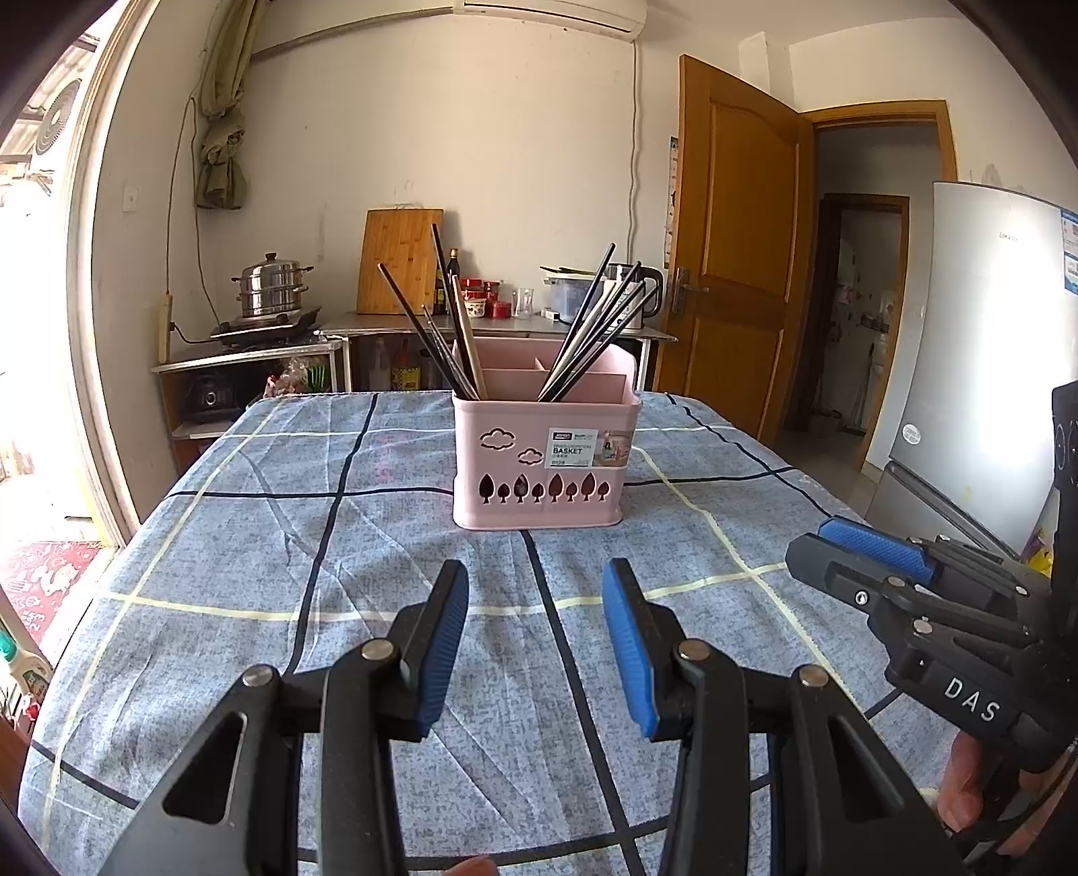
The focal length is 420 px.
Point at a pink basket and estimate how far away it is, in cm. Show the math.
Position in the image: (533, 463)
Edge pixels: (455, 433), (632, 433)
Apparent span = 632 - 455 = 177 px
True span ≈ 13.7 cm
Depth = focal length × true span / apparent span = 420 × 13.7 / 177 = 32.5 cm
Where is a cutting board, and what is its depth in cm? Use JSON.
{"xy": [398, 235], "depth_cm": 136.5}
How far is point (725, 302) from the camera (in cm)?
145.2
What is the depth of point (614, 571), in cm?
11.2
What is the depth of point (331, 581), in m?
0.255
